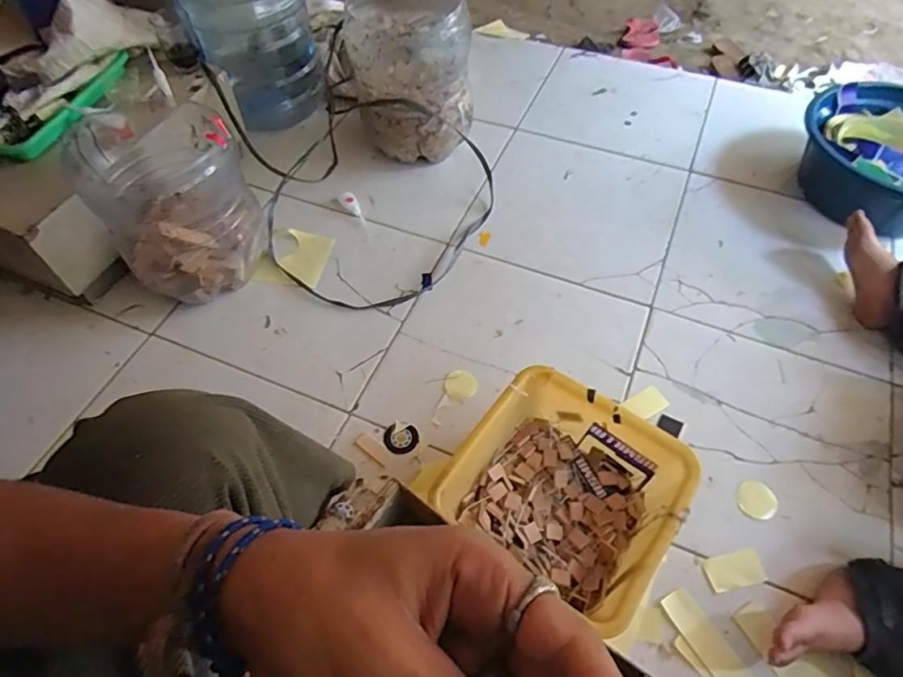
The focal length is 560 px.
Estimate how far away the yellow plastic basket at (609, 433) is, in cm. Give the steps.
Opposite edges: (478, 420), (664, 557)
Real size ≈ 31.4 cm
Size in pixels = √((664 − 478)² + (557 − 420)²) = 231 px
Distance from the camera = focal length × real size / size in pixels = 560 × 31.4 / 231 = 76.1 cm
